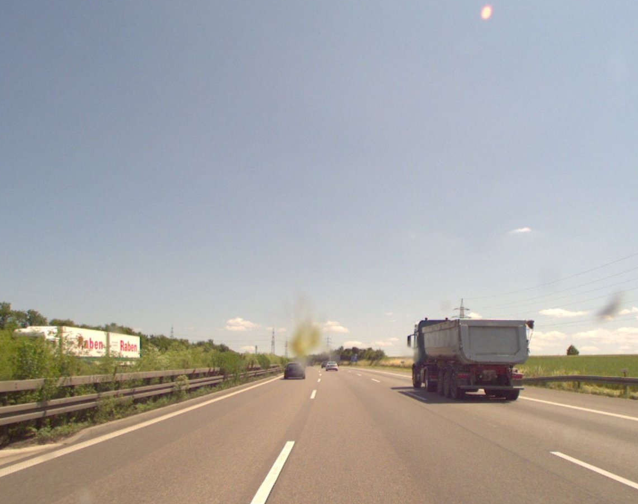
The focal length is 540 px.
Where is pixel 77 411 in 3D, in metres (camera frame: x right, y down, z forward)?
(-5.44, 3.55, 11.92)

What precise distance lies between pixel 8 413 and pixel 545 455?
9.09 metres

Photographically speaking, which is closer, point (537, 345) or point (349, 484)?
point (349, 484)

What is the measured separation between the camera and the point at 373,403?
17.9m

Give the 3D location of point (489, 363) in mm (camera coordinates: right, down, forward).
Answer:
(5951, 3831, 18251)

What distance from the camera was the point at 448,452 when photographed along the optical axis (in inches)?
318

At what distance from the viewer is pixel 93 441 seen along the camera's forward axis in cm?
1013

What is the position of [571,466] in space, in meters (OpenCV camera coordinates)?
(3.53, 2.92, 7.02)

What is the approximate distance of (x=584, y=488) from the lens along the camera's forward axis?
5.74 m

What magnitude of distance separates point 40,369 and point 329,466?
677 centimetres

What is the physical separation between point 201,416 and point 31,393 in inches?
204

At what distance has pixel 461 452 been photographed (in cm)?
820

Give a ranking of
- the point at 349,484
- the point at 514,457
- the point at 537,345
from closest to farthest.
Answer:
the point at 349,484
the point at 514,457
the point at 537,345

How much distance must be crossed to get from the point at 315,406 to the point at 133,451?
9.02m

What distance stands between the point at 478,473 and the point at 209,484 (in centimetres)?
343

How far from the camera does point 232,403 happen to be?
61.4 feet

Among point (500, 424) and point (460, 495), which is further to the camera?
point (500, 424)

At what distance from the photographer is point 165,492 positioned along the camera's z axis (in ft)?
19.6

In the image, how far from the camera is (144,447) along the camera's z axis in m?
9.20

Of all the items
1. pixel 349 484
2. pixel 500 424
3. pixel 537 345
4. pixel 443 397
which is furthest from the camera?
pixel 443 397

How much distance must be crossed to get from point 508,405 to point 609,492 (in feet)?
38.6

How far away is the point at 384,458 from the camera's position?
782 centimetres

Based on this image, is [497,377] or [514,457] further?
[497,377]
